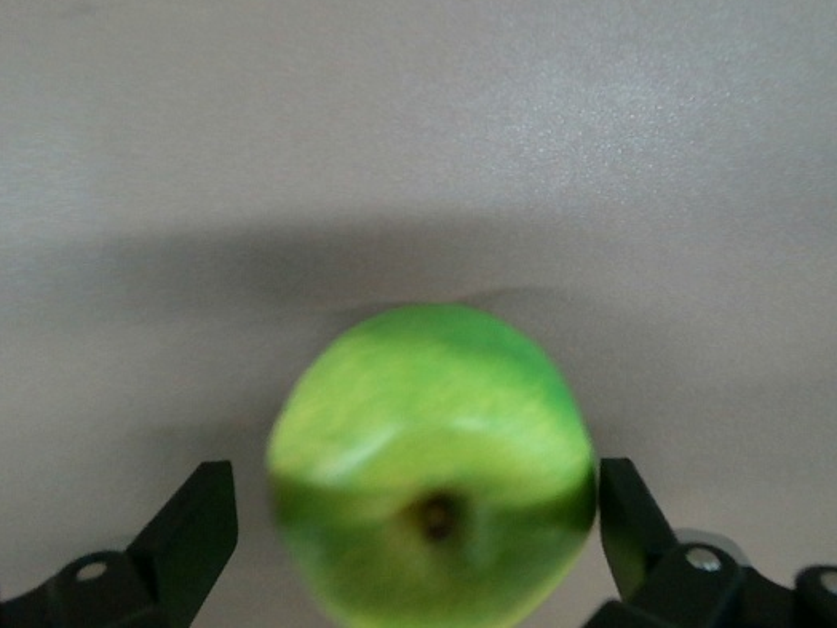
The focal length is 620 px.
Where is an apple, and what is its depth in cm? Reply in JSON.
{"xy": [430, 461], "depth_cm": 13.2}
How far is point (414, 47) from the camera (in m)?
0.19
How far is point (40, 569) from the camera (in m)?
0.21
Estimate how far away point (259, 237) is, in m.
0.19
